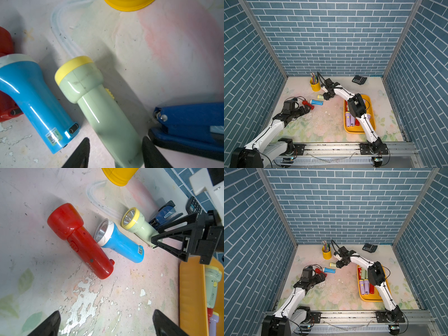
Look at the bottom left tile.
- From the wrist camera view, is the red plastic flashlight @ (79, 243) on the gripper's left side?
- yep
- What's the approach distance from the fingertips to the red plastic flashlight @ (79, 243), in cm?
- Depth-wise, along the approach, the red plastic flashlight @ (79, 243) lies in front of the fingers by 7.4 cm.
